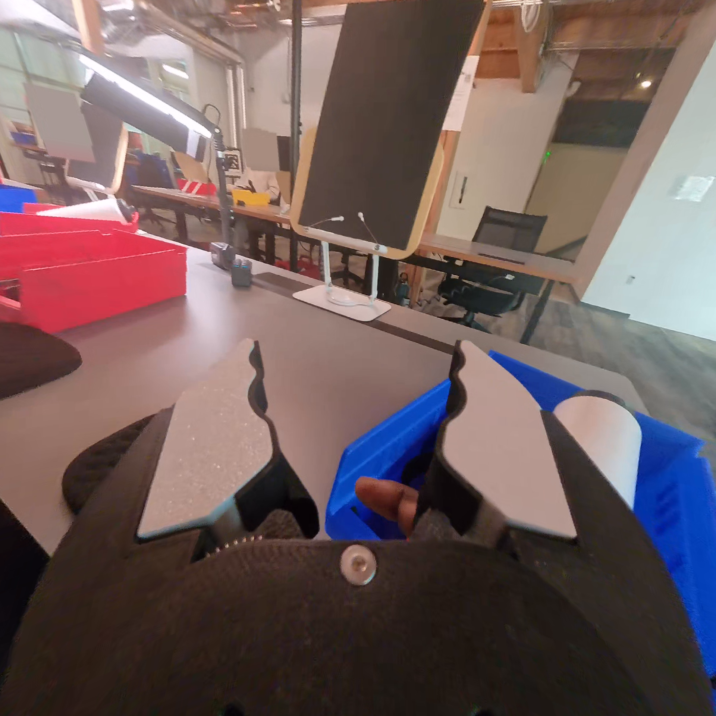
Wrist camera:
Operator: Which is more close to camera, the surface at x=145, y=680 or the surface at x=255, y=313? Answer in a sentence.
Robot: Comparing the surface at x=145, y=680 with the surface at x=255, y=313, the nearer to the camera is the surface at x=145, y=680.
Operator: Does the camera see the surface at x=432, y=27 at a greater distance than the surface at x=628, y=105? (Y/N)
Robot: N
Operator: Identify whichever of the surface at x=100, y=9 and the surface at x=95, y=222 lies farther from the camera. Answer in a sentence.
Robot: Of the surface at x=100, y=9 and the surface at x=95, y=222, the one sitting further away is the surface at x=100, y=9.
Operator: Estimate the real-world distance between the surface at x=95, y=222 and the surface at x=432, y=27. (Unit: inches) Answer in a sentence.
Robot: The direct distance between the surface at x=95, y=222 and the surface at x=432, y=27 works out to 36.7 inches.
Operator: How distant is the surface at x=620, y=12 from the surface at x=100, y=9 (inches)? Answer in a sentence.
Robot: The 3D distance between the surface at x=100, y=9 and the surface at x=620, y=12 comes to 262.6 inches.
